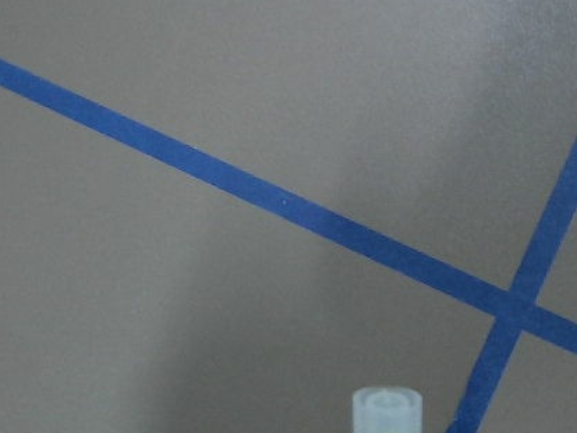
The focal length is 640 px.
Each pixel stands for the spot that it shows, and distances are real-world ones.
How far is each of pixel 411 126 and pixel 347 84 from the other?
2.9 cm

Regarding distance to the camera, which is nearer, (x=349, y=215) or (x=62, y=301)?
(x=349, y=215)

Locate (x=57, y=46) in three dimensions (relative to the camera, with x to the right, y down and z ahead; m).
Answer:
(-0.093, -0.069, 0.264)

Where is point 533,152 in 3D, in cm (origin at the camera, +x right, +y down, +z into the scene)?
(8.9, -2.3, 22.9)

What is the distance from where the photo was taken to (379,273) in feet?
0.782

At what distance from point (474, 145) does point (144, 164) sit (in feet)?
0.418

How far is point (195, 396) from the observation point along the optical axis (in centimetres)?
25.1

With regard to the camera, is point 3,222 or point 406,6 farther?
point 3,222

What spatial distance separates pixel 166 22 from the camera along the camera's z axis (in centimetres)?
25.6

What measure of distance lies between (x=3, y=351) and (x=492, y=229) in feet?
0.644

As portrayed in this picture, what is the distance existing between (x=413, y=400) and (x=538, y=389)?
0.309ft

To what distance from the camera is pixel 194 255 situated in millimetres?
252

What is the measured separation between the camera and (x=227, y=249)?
0.249 meters

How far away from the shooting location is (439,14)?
236 millimetres

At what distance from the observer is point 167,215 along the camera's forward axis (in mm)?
254

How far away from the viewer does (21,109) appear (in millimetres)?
267

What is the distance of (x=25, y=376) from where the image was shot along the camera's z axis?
0.865 feet

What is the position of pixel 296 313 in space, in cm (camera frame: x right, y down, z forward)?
(0.3, 3.7, 24.4)

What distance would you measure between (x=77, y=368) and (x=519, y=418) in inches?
6.60

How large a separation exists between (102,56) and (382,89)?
11.3 cm
